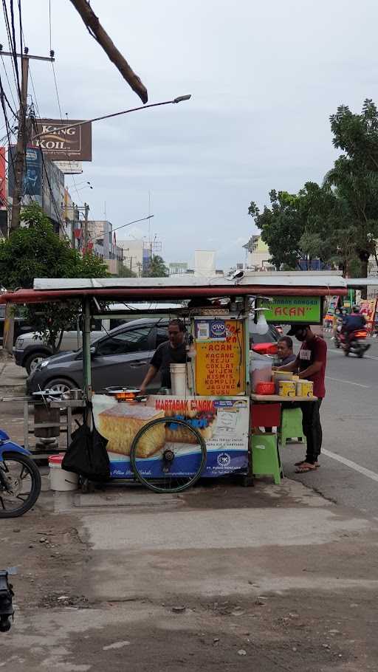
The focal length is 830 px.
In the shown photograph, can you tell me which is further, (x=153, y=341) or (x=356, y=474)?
(x=153, y=341)

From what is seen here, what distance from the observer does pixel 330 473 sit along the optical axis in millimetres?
9500

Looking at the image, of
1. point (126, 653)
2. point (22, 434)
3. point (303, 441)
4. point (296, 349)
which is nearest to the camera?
point (126, 653)

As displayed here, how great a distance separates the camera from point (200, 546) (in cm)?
668

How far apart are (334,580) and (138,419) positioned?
3.27m

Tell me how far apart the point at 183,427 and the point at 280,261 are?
192 feet

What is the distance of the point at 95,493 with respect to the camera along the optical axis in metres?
8.53

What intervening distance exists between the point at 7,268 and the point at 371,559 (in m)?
14.2

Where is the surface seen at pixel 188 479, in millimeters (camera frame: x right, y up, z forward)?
(-4, -1490, 8594)

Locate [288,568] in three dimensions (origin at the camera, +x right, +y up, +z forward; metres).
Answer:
(0.73, -1.71, 6.12)

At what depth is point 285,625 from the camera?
5.00m

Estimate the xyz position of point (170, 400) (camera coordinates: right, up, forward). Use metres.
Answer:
(-0.20, -0.67, 8.65)

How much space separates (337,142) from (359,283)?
8762 millimetres

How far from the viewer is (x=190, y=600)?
5.44 metres

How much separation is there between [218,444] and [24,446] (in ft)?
7.97

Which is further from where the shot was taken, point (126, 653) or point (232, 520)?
point (232, 520)

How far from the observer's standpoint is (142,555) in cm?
644

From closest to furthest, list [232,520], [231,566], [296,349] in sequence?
1. [231,566]
2. [232,520]
3. [296,349]

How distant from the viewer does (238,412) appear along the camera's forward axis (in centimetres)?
873

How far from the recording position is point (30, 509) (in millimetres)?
7867

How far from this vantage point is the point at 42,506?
8055 millimetres

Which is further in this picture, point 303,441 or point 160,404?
point 303,441

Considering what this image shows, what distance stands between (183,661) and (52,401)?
4925mm
